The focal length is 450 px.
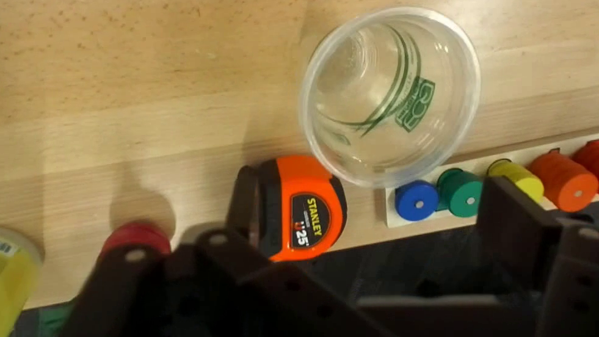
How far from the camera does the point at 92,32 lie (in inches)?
11.95

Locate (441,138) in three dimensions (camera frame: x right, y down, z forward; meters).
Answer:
(0.098, -0.021, 0.311)

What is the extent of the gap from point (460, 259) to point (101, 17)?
1.42m

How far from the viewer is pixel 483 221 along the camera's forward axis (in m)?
0.16

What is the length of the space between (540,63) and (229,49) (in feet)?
0.84

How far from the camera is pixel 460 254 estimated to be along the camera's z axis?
147.5cm

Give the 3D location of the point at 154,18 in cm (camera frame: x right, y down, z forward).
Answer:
(-9.8, -10.1, 30.6)

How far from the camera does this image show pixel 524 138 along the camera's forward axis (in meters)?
0.41

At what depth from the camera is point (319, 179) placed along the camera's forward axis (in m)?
0.33

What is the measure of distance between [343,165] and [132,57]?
166 millimetres

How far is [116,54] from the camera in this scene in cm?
31.1

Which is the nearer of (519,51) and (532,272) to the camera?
(532,272)

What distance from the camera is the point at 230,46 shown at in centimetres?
32.0

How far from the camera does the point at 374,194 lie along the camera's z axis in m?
0.40

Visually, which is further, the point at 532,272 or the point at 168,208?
the point at 168,208

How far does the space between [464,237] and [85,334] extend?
1492 mm

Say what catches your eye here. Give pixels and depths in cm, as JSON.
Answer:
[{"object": "orange-and-black tape measure", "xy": [304, 209], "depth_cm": 32.9}]
